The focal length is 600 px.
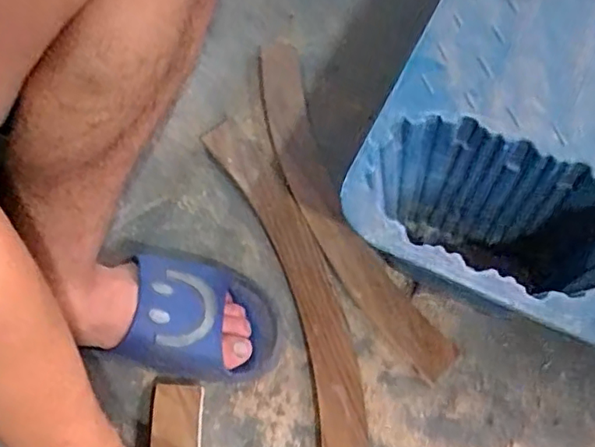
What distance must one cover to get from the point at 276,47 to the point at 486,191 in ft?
1.078

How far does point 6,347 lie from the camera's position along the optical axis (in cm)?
31.9

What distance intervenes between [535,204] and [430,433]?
24.5 cm

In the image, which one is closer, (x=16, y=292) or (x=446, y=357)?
(x=16, y=292)

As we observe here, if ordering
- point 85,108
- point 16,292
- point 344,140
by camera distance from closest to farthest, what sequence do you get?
1. point 16,292
2. point 85,108
3. point 344,140

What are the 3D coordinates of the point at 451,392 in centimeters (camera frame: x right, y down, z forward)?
(15.4, 16.9, 57.9)

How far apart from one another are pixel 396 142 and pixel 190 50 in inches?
9.94

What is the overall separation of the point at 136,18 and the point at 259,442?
1.310 ft

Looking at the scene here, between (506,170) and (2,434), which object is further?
(506,170)

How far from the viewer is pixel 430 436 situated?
56.2 cm

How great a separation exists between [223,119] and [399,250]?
31.5cm

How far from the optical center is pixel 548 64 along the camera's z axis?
0.606 metres

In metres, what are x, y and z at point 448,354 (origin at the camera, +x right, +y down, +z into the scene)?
(0.154, 0.134, 0.592)

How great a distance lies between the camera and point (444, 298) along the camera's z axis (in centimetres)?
62.3

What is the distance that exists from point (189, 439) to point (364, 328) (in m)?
0.206

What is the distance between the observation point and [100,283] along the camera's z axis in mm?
534

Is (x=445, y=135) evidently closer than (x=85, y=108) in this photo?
No

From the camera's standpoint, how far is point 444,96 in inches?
23.34

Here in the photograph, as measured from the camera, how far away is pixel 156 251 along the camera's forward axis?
0.641 m

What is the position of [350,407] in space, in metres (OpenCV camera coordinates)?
(0.050, 0.174, 0.543)

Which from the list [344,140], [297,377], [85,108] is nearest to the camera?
[85,108]

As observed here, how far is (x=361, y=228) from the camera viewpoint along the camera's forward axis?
0.512 metres

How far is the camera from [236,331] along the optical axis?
580mm
